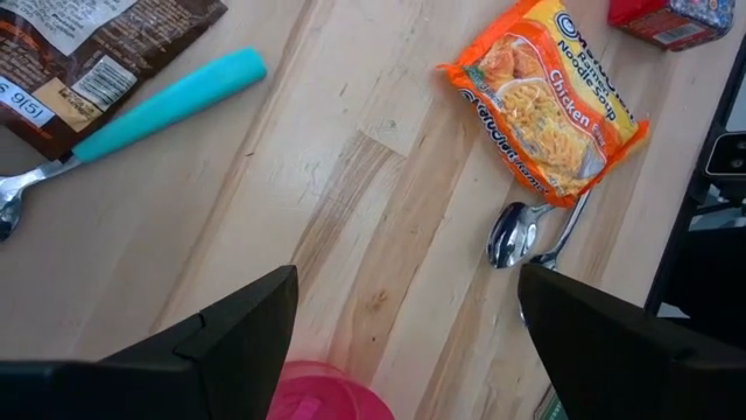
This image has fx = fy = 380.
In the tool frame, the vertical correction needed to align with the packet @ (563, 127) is 0.023m up.
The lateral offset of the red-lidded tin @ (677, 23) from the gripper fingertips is 0.227m to the right.
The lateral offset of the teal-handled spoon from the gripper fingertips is 0.089m to the left.
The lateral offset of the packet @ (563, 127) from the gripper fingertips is 0.117m to the right.
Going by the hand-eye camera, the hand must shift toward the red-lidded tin up.
